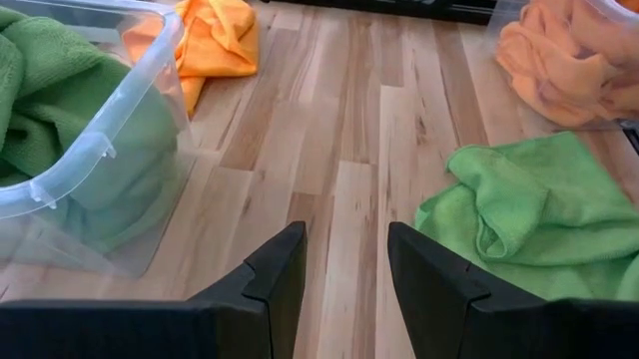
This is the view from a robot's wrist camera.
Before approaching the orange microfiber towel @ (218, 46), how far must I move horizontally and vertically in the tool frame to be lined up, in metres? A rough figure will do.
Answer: 0.15 left, then 0.08 up
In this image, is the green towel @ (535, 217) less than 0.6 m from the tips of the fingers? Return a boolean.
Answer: true
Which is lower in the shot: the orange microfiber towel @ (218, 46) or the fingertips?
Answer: the fingertips
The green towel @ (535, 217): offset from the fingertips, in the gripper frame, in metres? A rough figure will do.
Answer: 0.18 right, then 0.07 down, then 0.16 forward
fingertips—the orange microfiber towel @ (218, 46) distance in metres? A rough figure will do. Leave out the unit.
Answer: 0.42
